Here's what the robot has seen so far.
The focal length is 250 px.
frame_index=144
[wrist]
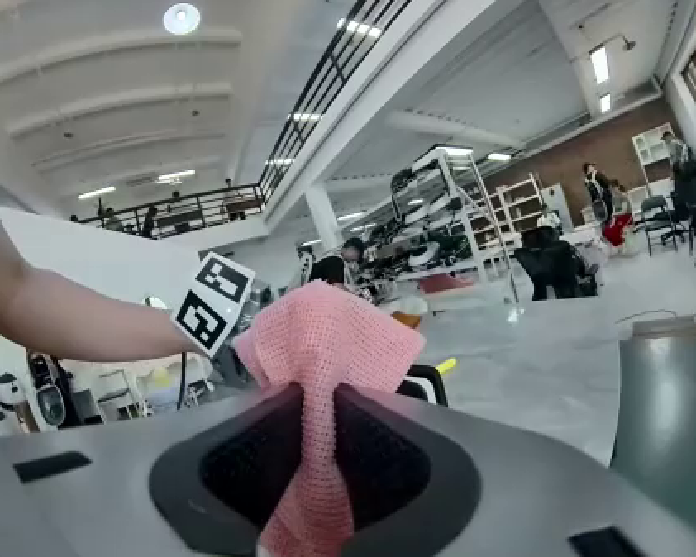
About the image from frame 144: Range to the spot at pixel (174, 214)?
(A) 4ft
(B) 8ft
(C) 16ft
C
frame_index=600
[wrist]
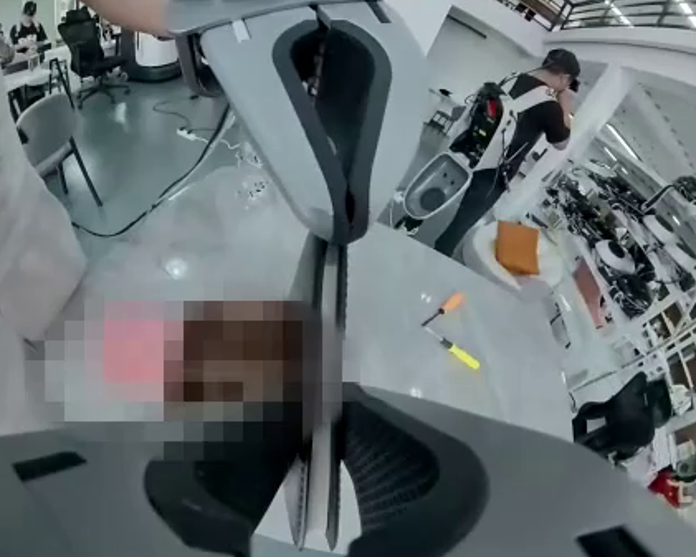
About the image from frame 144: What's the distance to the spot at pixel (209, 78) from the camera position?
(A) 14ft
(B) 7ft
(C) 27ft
A
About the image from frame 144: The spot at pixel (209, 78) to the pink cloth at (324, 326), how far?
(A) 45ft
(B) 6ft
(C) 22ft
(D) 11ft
C
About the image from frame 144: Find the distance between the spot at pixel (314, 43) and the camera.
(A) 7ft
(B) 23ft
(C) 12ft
C
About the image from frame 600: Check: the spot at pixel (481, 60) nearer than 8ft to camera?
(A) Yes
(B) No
B
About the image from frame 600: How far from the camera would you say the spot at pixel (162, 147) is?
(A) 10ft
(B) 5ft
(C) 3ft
B
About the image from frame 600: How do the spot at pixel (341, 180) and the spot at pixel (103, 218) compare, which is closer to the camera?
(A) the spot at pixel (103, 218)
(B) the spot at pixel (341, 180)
B
